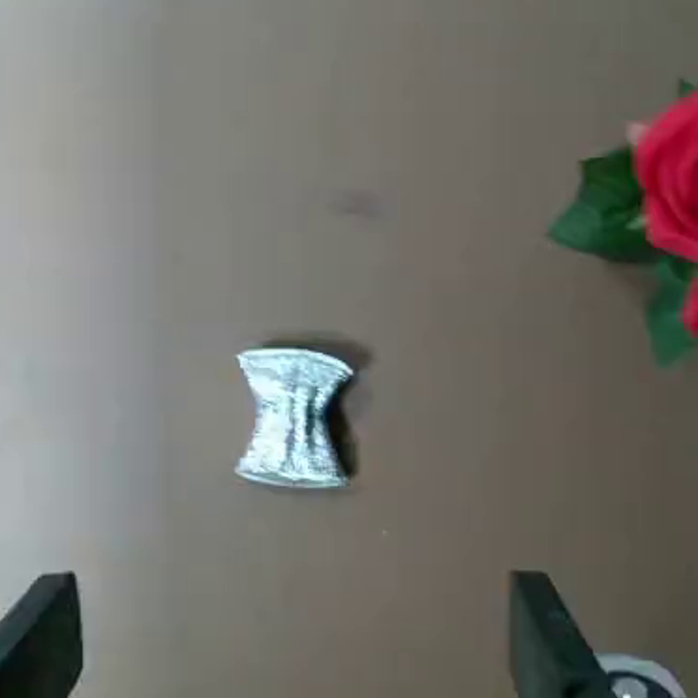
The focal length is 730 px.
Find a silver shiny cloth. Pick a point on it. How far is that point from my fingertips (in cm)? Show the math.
Where the fingertips would meet: at (300, 580), depth ≈ 15.6 cm
Silver shiny cloth: at (293, 379), depth ≈ 60.8 cm
Forward = object depth − fingertip depth = 60.8 − 15.6 = 45.2 cm
Right of the fingertips ≈ -3.0 cm
Down from the fingertips ≈ -1.0 cm
Distance = √(forward² + right² + down²) = √(45.2² + (-3.0)² + (-1.0)²) = 45.3 cm
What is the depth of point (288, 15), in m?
0.601
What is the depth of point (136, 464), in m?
0.635
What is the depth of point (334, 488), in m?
0.630
